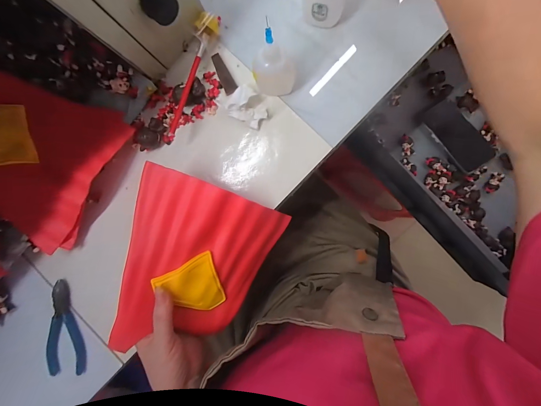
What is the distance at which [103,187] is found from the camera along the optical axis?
343mm

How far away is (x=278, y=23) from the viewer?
0.317 m

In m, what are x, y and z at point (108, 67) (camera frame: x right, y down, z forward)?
(-0.189, -0.158, 0.302)

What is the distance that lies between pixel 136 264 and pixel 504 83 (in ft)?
1.236

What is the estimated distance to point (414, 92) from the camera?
56.6cm

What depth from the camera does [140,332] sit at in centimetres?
29.1

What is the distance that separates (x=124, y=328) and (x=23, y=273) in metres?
0.193

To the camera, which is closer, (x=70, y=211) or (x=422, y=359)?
(x=422, y=359)

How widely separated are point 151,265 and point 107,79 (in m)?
0.225

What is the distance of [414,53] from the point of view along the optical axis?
0.296m

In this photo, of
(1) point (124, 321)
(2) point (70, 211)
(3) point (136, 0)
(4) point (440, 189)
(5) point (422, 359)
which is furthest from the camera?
(4) point (440, 189)

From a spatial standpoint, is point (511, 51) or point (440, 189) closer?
point (511, 51)

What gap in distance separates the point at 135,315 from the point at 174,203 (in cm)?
12.8

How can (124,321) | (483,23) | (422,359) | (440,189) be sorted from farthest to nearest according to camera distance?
(440,189) > (124,321) > (483,23) > (422,359)

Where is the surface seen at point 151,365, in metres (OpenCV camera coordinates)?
(-0.127, 0.174, 0.278)

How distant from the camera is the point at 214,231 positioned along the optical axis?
295 millimetres

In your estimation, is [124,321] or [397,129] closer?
[124,321]

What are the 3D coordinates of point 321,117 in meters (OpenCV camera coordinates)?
(0.062, -0.103, 0.313)

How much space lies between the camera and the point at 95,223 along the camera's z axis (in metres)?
0.349

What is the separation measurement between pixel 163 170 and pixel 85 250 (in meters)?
0.187

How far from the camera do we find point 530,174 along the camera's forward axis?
215 mm

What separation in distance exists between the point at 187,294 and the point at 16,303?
10.47 inches

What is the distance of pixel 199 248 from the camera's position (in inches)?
11.62
